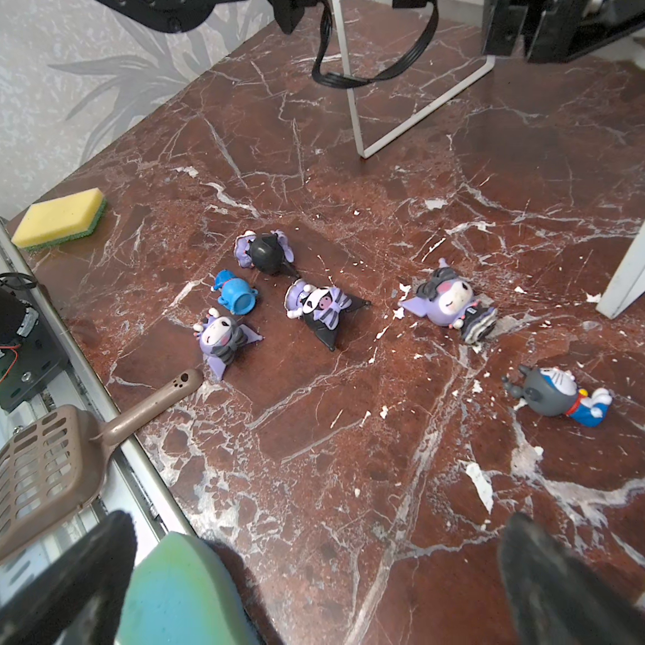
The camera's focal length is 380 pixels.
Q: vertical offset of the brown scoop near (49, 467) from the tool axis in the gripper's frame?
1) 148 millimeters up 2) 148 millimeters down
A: 2
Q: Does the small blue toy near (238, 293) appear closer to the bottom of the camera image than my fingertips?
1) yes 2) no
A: 2
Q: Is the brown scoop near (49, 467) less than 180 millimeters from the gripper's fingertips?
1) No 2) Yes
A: 1
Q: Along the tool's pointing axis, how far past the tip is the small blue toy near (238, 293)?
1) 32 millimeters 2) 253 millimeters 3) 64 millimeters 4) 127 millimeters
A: 2
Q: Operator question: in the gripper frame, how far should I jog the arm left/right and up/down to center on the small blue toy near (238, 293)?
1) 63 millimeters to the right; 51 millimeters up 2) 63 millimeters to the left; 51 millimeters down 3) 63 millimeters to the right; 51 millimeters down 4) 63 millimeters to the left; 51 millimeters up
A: 2
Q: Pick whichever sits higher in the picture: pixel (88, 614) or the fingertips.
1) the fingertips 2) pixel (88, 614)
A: 1
